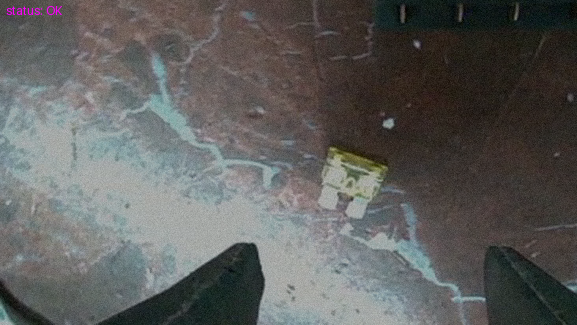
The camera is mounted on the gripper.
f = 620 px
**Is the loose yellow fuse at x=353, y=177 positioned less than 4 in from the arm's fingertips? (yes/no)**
yes

